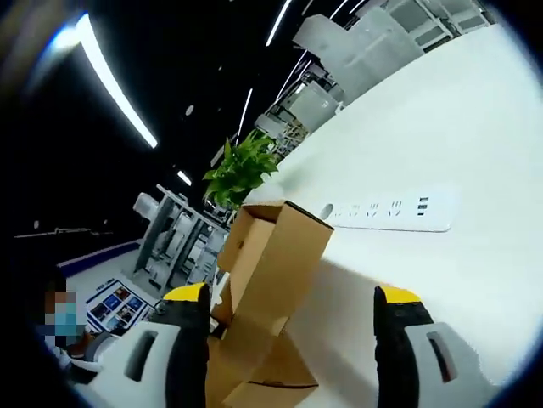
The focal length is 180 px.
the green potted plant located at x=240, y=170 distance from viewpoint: 655 millimeters
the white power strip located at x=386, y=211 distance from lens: 221 millimeters
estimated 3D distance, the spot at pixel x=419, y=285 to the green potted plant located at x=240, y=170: 646 millimeters
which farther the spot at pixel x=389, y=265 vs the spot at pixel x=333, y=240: the spot at pixel x=333, y=240
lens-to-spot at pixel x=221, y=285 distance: 882 millimeters
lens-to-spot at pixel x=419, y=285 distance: 122 millimeters
